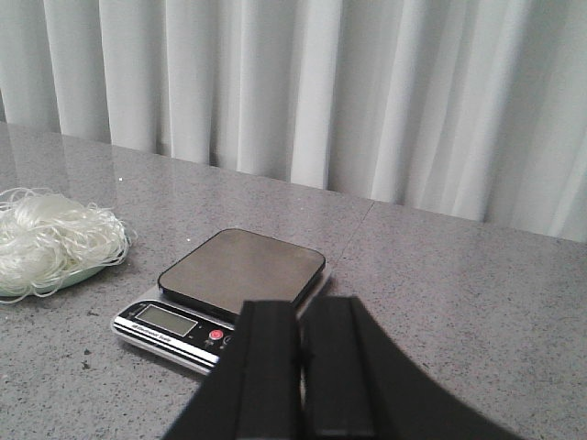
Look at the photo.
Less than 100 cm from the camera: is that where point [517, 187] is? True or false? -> True
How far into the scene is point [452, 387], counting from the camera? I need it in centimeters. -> 39.3
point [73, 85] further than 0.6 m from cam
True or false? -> True
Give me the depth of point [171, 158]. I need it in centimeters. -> 88.0
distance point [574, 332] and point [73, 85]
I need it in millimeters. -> 944
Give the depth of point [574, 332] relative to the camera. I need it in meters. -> 0.473
